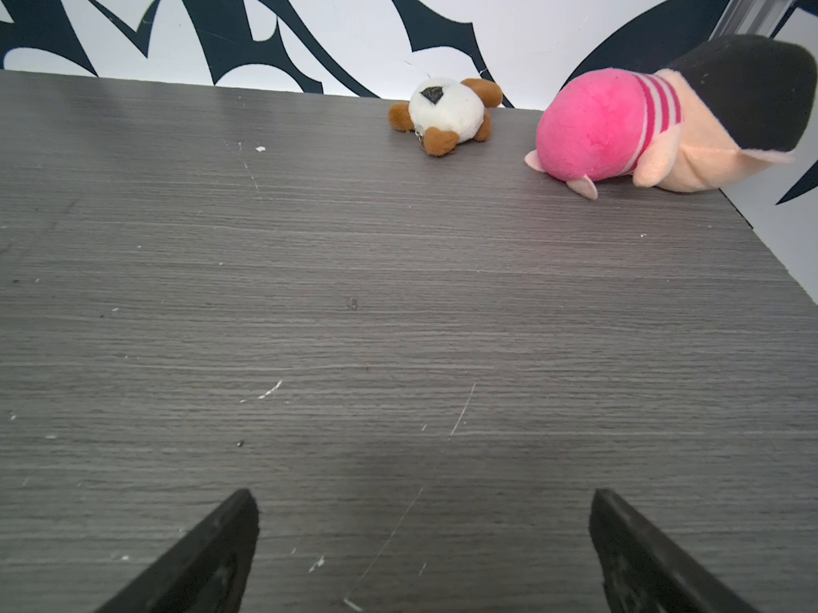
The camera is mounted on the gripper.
### Asked to hand over the left-hand one of the two as seen in the picture, which would you give, the brown-and-white plush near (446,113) or the pink plush toy?
the brown-and-white plush

### Is 'go left' good advice for getting the gripper to the pink plush toy, judging by the camera view?
no

